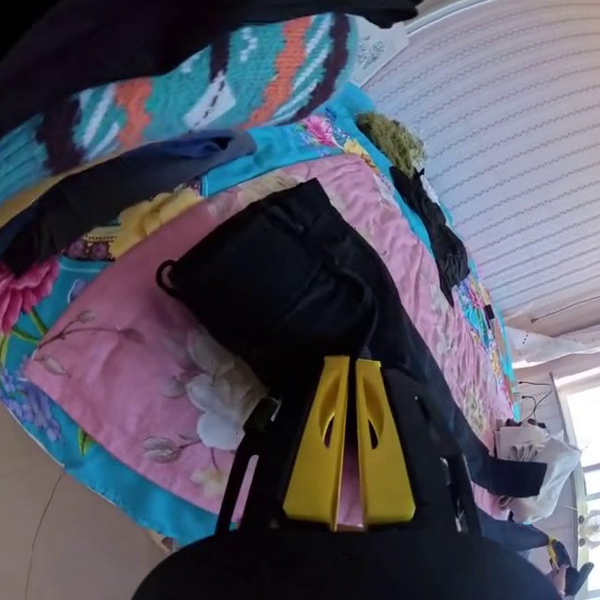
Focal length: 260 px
Report the depth value at the surface at (233,360). In m, please.
0.221 metres

Report the depth value at the surface at (145,474). In m, please.
0.148 metres

Report the depth value at the surface at (534,315). In m, please.
1.691 metres

Report the depth value at the surface at (278,500). In m, please.
0.055 metres

Report the depth value at the surface at (547,274). In m, please.
1.469 metres

